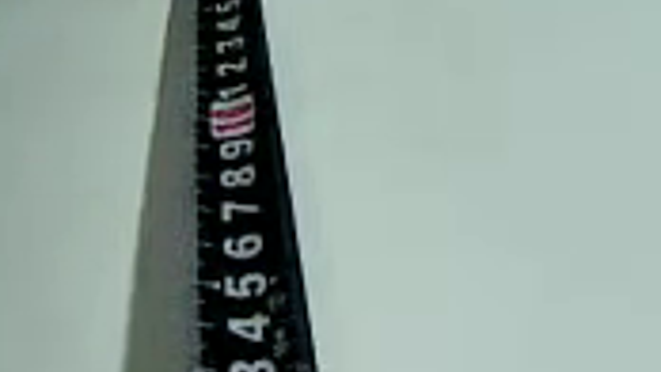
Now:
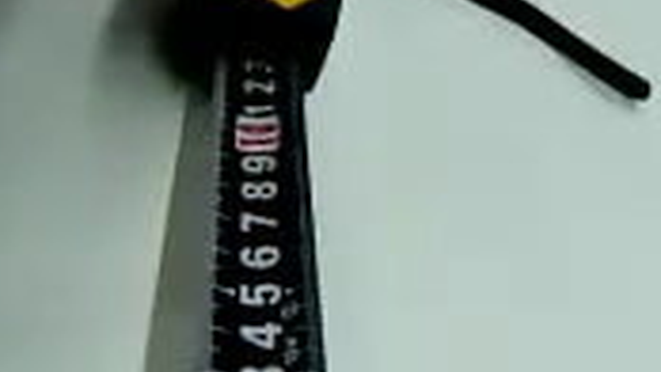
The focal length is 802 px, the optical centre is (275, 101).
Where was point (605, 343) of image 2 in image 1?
[502, 71]
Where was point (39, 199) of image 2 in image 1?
out of view
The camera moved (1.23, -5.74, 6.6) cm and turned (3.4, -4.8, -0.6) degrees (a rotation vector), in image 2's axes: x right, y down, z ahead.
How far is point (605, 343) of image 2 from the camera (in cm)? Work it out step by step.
Match in image 1: (502, 71)
Lens distortion: too large to triangulate
Estimated depth ~ 19.1 cm
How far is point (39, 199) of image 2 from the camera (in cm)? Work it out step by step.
Match in image 1: out of view, so can't triangulate
Estimated depth ~ 20.2 cm
